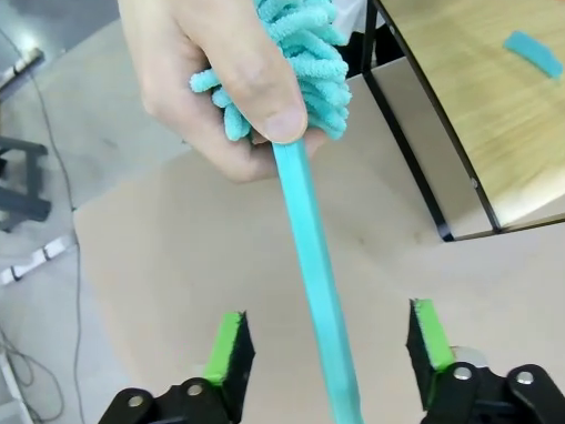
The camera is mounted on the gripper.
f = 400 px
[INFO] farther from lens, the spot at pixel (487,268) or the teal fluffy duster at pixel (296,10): spot at pixel (487,268)
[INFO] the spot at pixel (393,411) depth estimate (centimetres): 38.9
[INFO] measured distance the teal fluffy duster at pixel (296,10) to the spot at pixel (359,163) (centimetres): 29.4
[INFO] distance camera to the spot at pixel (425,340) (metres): 0.116
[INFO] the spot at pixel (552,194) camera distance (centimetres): 23.8
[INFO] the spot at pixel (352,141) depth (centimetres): 42.8
